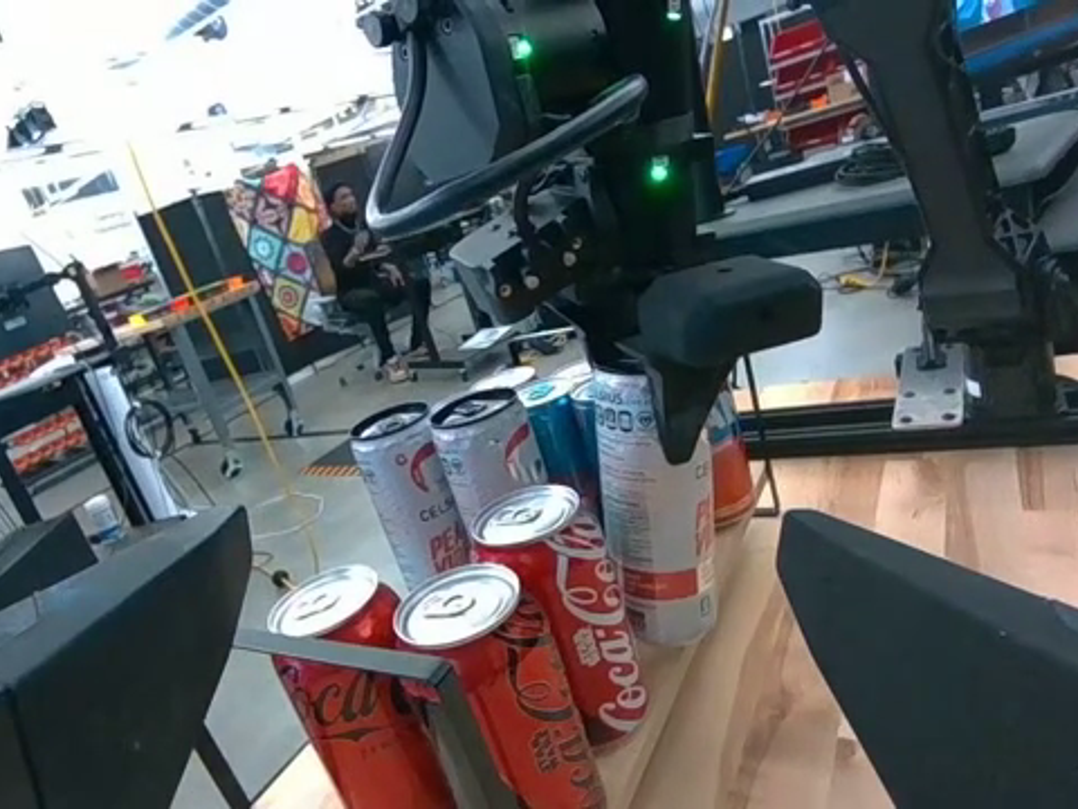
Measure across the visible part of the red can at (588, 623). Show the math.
Actual span ≈ 12.6 cm
Endpoints: (509, 495), (643, 710)
Apparent span = √((643 - 509)² + (710 - 495)²) = 253 px
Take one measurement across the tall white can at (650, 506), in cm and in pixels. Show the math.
Actual span ≈ 5.5 cm
Endpoints: (603, 509), (711, 503)
Apparent span = √((711 - 603)² + (509 - 503)²) = 108 px
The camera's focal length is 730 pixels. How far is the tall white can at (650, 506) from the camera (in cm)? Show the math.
Depth = focal length · actual span / apparent span = 730 · 5.5 / 108 = 37.2 cm
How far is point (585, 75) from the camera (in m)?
0.271
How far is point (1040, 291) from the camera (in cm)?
52.4
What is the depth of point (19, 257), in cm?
303.6
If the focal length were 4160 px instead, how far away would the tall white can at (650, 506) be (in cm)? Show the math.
Depth = focal length · actual span / apparent span = 4160 · 5.5 / 108 = 211.9 cm
